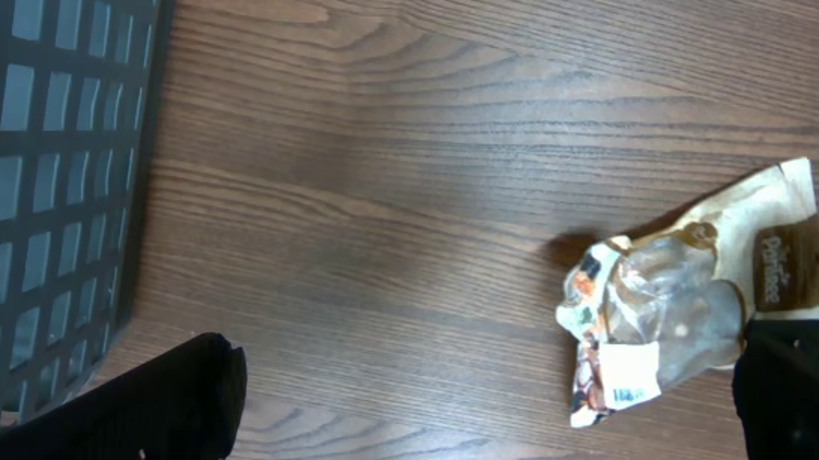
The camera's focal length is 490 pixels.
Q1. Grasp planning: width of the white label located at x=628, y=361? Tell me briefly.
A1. 3.8 cm wide.

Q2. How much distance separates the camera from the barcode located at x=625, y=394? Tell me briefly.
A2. 33.8 cm.

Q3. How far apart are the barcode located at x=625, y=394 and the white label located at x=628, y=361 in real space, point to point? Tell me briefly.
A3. About 2.3 cm apart.

